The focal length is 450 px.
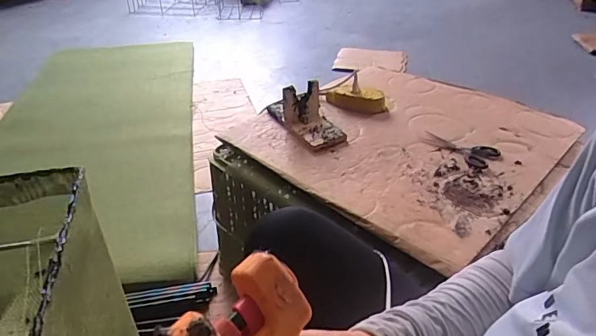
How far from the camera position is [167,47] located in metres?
2.155

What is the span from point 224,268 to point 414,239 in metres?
0.520

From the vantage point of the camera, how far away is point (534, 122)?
0.952m

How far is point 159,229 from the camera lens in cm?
115.7

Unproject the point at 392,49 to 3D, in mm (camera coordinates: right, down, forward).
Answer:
(463, -580, 2233)

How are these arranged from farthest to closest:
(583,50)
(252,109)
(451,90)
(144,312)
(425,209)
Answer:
(583,50) > (252,109) > (451,90) > (144,312) > (425,209)

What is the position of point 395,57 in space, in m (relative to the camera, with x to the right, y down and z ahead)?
(0.455, -0.514, 2.121)

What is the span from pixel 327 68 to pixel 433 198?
4.604 ft

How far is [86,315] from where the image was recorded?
1.274 feet

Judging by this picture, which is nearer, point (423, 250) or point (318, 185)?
point (423, 250)

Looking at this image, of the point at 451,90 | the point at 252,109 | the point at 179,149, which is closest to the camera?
the point at 451,90

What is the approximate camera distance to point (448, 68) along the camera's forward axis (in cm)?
220.3

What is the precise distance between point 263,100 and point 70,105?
70.3cm

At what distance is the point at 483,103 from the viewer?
104.0cm

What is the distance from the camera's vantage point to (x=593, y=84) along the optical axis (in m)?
2.156

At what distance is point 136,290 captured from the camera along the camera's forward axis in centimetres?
99.2

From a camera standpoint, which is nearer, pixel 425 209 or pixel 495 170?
pixel 425 209

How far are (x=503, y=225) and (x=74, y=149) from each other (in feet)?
4.162

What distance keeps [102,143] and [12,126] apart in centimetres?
33.7

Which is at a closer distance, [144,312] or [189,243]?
[144,312]

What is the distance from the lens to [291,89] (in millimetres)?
922

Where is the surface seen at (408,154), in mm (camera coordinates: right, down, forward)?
(209, -26, 865)

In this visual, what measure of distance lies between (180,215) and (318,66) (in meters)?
1.109
